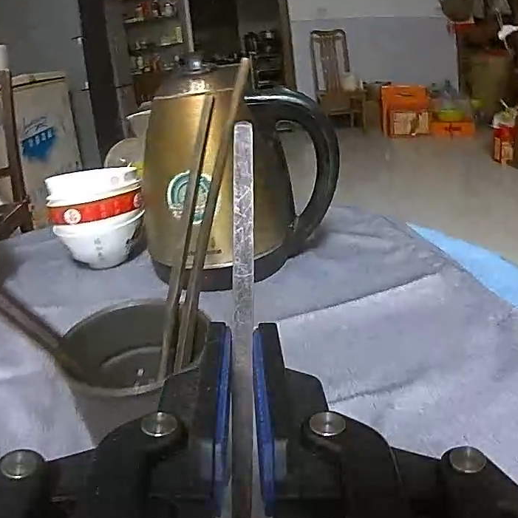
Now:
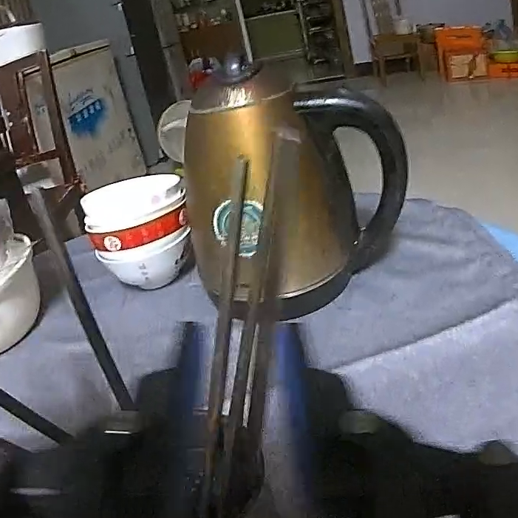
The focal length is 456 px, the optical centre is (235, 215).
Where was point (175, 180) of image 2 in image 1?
[132, 169]
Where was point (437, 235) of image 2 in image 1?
[366, 231]
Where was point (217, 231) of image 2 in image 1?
[171, 203]
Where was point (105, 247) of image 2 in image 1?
[64, 220]
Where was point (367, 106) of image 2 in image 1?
[307, 103]
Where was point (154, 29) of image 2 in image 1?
[109, 67]
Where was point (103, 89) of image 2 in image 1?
[56, 118]
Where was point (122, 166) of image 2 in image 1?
hidden
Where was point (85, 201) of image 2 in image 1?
[49, 180]
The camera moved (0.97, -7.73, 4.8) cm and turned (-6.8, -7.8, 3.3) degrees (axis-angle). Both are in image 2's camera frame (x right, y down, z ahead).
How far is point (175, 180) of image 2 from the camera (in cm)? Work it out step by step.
In image 1: (132, 169)
Lens distortion: small
With the camera's turn undone = (132, 169) rotated by (6.8, 7.8, -3.3) degrees = (190, 119)
Parallax in y = 119 - 180 = -61 px
Pixels from centre = 119 - 215 = -96 px
Depth = (focal length * move down - pixels from centre * move ahead) / parallax = (456 * (-7.73) - (-96) * 4.8) / (-61) = (-3524.88 - (-460.8)) / (-61) = -3064.08 / (-61) = 50.2 cm
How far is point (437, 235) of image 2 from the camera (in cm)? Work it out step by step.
In image 1: (366, 231)
Lens distortion: too large to triangulate
Depth by eye ≈ 47.5 cm
